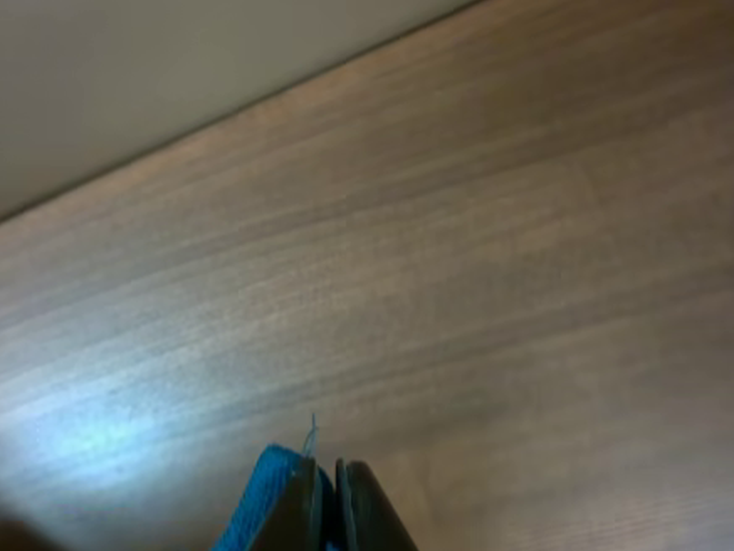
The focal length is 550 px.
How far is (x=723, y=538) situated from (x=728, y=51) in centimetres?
31.0

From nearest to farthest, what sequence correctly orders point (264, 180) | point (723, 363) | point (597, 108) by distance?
point (723, 363), point (597, 108), point (264, 180)

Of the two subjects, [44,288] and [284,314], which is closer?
[284,314]

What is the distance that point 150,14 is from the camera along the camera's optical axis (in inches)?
12.23

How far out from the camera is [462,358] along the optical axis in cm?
37.4

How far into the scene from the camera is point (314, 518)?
69mm

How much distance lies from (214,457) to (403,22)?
0.354m

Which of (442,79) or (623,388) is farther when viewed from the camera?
(442,79)

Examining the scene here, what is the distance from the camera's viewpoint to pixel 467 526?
356 millimetres

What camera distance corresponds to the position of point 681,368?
34.7cm

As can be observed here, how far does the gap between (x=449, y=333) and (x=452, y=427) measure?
0.208 ft

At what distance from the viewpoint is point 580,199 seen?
37.7cm

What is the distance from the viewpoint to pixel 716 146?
0.365 m

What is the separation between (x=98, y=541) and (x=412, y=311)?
0.301 meters

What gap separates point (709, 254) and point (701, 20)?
16.2cm

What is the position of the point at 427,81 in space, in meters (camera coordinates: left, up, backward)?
(-0.045, 0.145, -0.413)

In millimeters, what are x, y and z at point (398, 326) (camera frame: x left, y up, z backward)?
(-22, -36, -387)

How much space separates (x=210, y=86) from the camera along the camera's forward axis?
39.9cm

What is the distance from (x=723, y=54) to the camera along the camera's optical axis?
374 mm

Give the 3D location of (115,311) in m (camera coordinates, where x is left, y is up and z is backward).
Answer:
(0.207, -0.030, -0.436)

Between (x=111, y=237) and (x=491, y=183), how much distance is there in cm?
30.9

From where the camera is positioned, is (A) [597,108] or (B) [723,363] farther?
(A) [597,108]

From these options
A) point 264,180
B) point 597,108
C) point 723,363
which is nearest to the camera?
point 723,363
